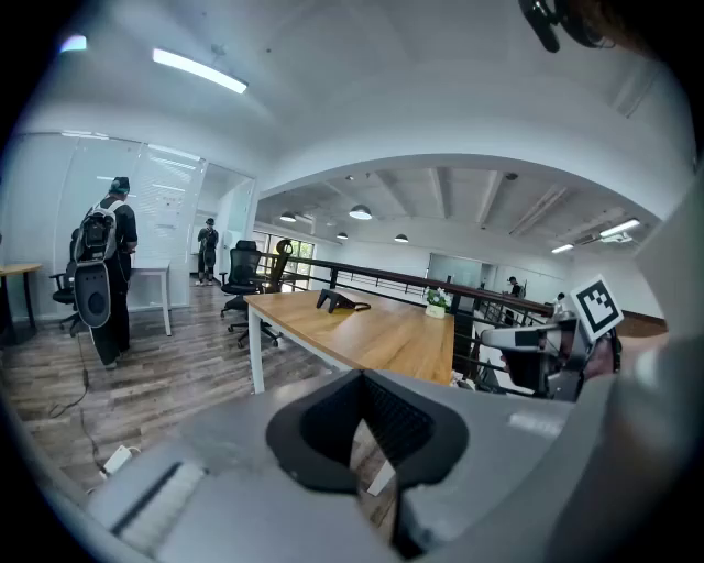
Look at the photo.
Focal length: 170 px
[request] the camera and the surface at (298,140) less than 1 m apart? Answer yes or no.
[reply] no
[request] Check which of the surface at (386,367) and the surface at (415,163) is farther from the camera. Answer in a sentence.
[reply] It's the surface at (415,163).
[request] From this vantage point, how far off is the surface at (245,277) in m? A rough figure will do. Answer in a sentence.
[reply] I'd estimate 2.5 m.
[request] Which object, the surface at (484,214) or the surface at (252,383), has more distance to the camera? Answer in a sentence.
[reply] My answer is the surface at (484,214).
